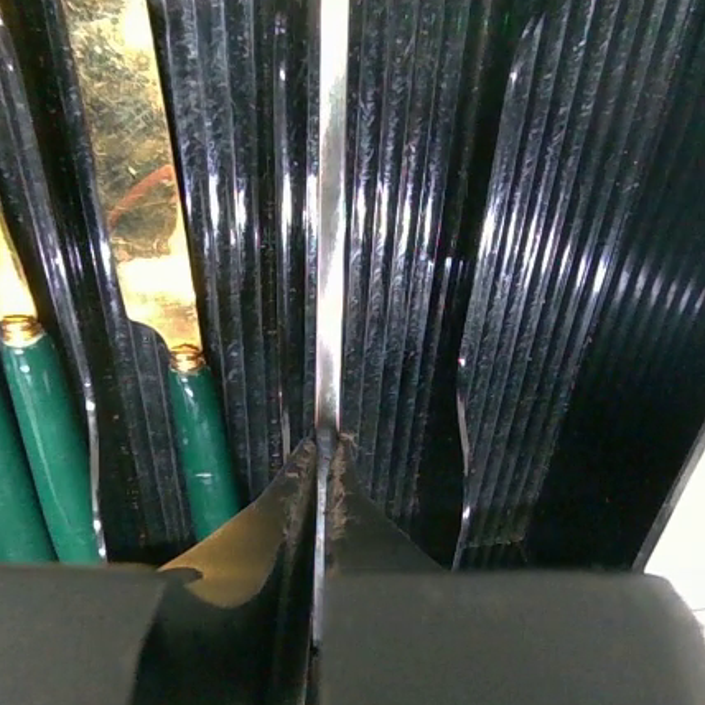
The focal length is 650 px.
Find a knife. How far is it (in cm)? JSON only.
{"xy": [106, 9], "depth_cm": 10.9}
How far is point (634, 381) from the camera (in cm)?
15.8
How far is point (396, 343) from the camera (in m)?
0.162
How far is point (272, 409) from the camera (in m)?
0.167
